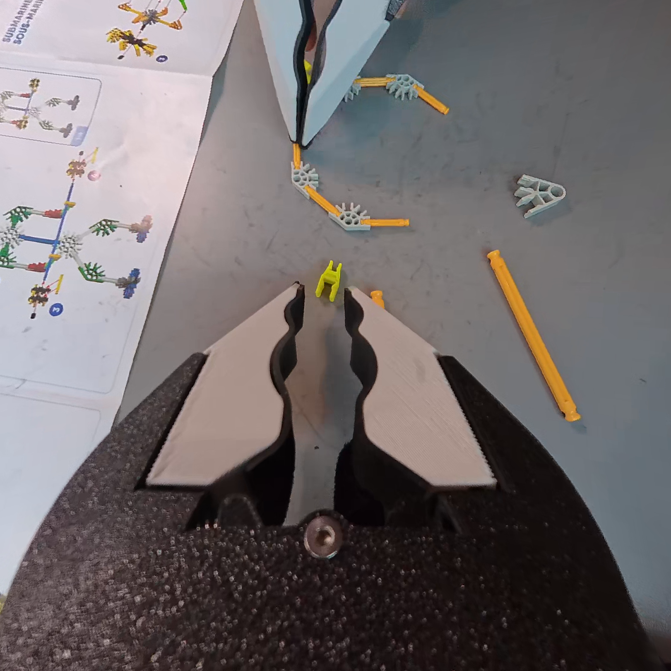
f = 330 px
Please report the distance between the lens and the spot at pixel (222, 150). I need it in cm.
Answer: roughly 18.5 centimeters
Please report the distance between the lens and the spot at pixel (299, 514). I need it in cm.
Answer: roughly 14.8 centimeters
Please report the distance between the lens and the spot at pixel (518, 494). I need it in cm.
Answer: roughly 6.4 centimeters
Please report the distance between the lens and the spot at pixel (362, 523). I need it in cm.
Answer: roughly 14.6 centimeters
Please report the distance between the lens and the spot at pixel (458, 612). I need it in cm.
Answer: roughly 4.6 centimeters
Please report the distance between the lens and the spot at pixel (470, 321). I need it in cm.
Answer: roughly 16.7 centimeters
